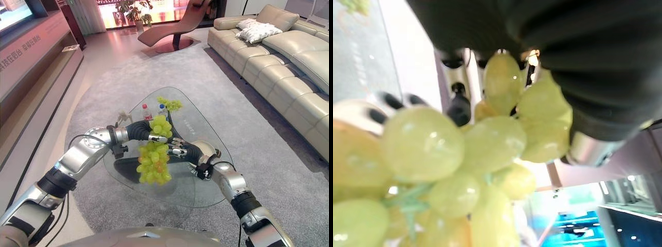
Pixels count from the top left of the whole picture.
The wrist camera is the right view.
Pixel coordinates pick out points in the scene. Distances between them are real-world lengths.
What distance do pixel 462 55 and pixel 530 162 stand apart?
8.2 centimetres

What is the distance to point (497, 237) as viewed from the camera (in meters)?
0.069

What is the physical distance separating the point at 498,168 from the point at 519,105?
0.039 meters

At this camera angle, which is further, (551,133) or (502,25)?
(551,133)

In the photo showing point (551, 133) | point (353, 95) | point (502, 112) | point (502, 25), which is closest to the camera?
point (502, 25)

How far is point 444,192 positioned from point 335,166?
3.7cm

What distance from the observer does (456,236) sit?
0.077 metres

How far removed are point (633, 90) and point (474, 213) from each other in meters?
0.081

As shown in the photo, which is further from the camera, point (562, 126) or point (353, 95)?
point (353, 95)

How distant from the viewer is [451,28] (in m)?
0.070

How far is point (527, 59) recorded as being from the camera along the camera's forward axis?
0.322 feet

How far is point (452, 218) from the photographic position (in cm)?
7.9

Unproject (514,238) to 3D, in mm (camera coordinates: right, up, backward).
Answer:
(7, -51, -78)

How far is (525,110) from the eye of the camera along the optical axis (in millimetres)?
92

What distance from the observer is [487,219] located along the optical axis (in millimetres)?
75

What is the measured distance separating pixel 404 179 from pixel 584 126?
7.3cm

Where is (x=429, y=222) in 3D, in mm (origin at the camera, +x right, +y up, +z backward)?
(-32, -41, -74)

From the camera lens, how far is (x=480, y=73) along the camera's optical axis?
11.1 cm

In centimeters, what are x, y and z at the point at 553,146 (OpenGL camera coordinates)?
(2.8, -0.7, -8.5)

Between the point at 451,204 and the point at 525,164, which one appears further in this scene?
the point at 525,164

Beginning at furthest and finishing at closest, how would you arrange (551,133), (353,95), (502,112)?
(353,95) > (502,112) > (551,133)

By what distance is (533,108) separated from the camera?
0.294 ft

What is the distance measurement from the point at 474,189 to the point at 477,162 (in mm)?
12
